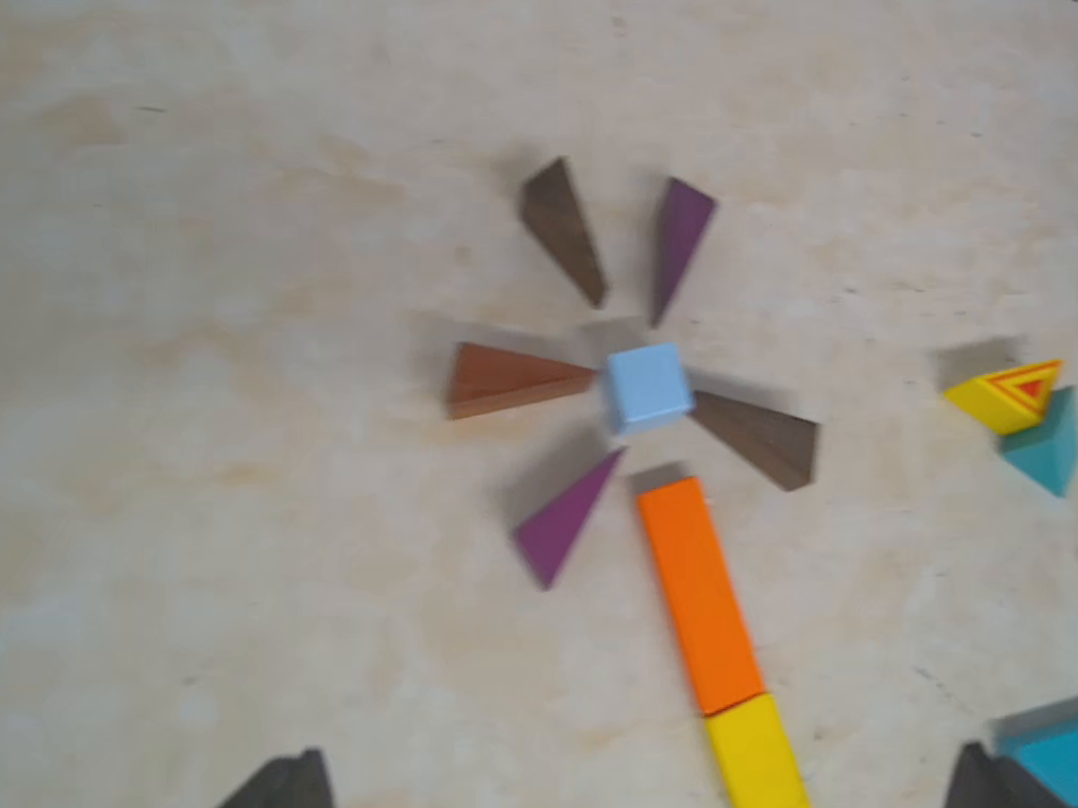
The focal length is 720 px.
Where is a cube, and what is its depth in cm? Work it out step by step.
Pixel: (647, 389)
Endpoints: (606, 400), (686, 372)
Apparent span = √((686 - 606)² + (400 - 372)²) = 85 px
Real span ≈ 3.6 cm
Depth = focal length × real span / apparent span = 720 × 3.6 / 85 = 30.5 cm
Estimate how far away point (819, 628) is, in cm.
32.2
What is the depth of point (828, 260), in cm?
37.3
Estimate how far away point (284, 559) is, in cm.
28.9
